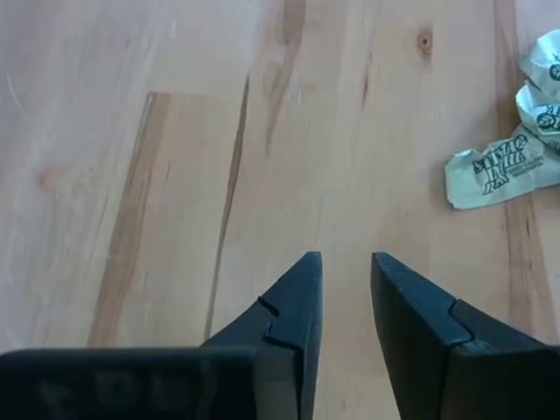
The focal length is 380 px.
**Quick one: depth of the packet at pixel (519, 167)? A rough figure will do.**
0.17 metres.

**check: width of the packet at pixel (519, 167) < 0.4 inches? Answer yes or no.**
No.

